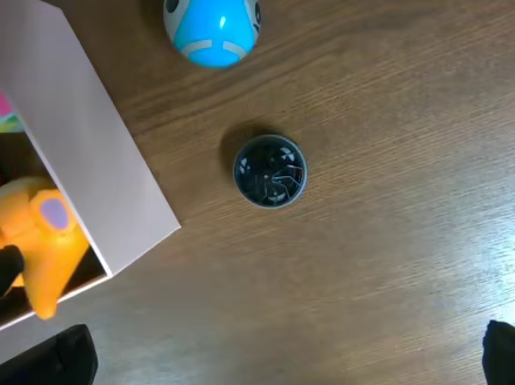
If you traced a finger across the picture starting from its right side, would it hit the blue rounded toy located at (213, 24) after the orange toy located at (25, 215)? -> no
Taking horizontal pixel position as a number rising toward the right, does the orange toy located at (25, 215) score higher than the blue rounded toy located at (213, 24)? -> no
